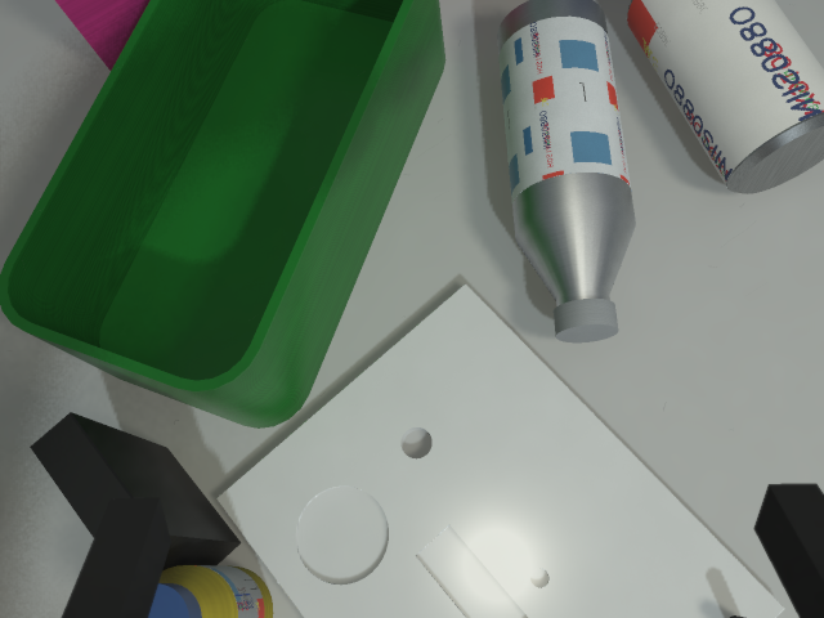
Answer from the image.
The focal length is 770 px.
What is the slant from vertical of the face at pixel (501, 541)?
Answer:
Around 90°
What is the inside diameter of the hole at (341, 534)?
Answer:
Around 0.047 meters
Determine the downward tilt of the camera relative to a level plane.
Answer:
Around 70°
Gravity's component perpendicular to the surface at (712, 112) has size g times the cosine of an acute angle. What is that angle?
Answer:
Around 65°
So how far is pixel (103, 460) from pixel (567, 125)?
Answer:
Around 0.260 meters
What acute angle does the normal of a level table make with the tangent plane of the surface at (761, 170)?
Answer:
Around 0°
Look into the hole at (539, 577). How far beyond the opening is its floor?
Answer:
Around 0.004 meters
